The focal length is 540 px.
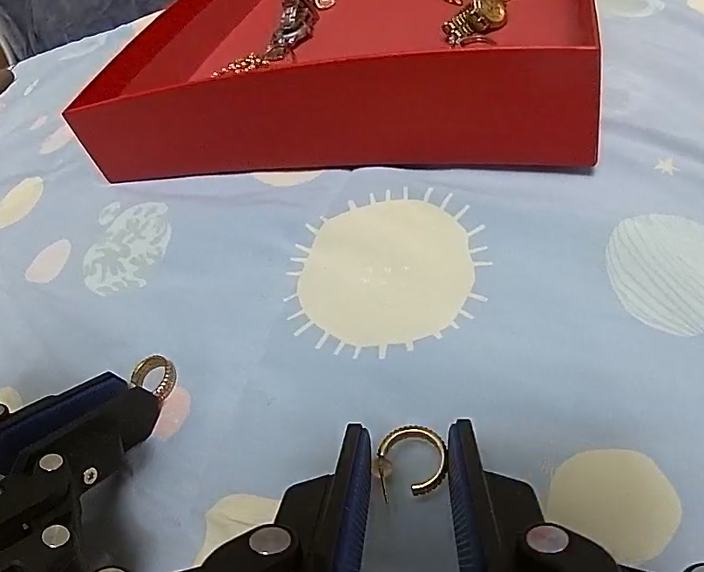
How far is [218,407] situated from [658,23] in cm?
28.5

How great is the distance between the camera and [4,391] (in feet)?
0.635

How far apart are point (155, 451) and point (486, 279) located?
119mm

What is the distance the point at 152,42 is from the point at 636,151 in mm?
265

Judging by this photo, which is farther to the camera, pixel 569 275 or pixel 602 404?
pixel 569 275

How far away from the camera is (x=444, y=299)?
164 millimetres

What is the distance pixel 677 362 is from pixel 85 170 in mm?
304

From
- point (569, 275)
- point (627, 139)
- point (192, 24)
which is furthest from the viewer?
point (192, 24)

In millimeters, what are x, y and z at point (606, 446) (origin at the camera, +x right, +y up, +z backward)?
(65, -42, -123)

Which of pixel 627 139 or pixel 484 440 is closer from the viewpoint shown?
pixel 484 440

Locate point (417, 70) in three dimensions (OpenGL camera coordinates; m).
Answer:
(0.020, 0.071, -0.165)

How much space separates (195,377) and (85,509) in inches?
2.37

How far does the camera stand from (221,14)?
0.333 meters

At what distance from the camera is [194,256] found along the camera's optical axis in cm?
20.7

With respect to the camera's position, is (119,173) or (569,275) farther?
(119,173)

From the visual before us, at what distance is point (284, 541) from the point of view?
78 millimetres

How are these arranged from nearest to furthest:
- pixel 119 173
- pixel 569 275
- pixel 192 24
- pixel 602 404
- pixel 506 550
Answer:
pixel 506 550, pixel 602 404, pixel 569 275, pixel 119 173, pixel 192 24

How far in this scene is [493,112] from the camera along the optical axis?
170mm

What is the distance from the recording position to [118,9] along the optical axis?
89.7cm

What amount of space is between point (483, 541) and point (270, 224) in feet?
0.506

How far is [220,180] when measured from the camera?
234 mm

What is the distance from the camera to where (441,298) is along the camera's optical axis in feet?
0.540

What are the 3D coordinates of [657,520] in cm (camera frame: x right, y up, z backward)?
(7.4, -5.8, -10.7)
